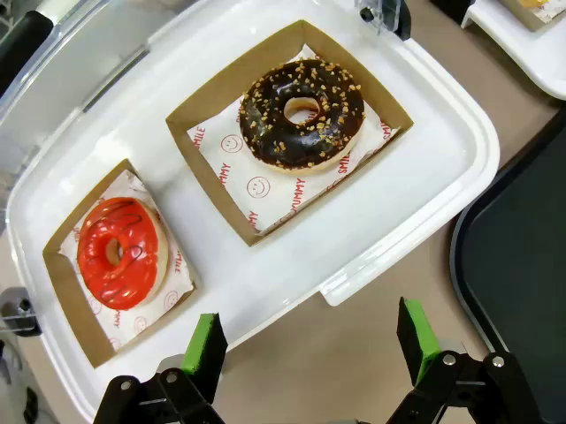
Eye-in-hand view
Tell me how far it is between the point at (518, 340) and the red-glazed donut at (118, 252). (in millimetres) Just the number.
344
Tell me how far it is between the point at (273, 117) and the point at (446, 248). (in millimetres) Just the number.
162
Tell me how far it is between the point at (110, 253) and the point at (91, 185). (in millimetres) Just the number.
92
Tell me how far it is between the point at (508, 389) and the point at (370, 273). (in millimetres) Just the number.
141
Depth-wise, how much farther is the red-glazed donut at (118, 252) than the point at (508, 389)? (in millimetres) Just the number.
176
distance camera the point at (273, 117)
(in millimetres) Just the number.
215
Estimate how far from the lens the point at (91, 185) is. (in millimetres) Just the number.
281
